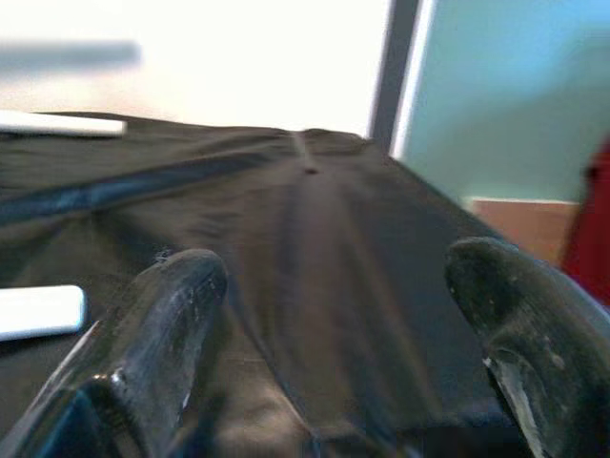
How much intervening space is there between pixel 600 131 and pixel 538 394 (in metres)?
1.07

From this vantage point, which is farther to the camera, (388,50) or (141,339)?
(388,50)

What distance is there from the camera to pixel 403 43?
2.606ft

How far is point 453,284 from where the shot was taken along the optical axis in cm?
9.8

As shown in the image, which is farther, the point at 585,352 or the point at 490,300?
the point at 490,300

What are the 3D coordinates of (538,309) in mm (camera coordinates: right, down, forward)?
(41, 15, 67)

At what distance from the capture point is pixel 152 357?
0.06 meters

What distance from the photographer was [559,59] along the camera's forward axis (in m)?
0.85

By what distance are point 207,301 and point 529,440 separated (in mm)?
69

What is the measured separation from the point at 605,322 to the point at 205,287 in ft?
0.24

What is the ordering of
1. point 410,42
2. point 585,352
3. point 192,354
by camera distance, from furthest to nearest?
1. point 410,42
2. point 192,354
3. point 585,352

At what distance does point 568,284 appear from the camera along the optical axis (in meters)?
0.07

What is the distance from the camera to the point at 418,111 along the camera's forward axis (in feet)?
2.96

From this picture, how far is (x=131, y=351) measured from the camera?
2.38 inches

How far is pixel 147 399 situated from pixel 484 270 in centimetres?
7.0

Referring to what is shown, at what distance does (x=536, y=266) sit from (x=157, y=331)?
0.07 meters

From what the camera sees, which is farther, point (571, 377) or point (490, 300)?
point (490, 300)

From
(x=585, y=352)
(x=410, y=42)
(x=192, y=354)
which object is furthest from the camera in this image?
(x=410, y=42)

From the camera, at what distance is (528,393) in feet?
0.22

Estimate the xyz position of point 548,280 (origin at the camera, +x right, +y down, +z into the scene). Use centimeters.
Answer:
(4.5, 1.0, 7.0)

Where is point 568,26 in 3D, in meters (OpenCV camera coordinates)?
(0.567, -0.421, 0.826)

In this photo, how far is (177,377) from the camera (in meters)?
0.07
